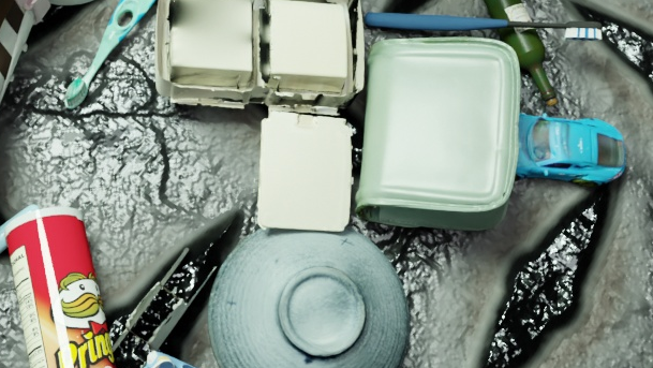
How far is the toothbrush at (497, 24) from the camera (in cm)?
71.1
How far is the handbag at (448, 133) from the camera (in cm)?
67.1
